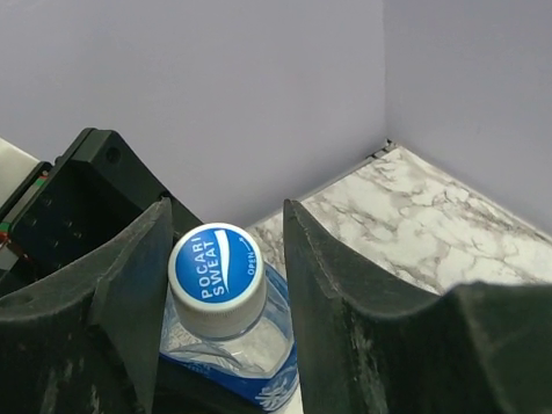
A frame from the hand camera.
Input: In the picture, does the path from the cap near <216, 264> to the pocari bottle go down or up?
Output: Down
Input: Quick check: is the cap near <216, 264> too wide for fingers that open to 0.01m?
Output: Yes
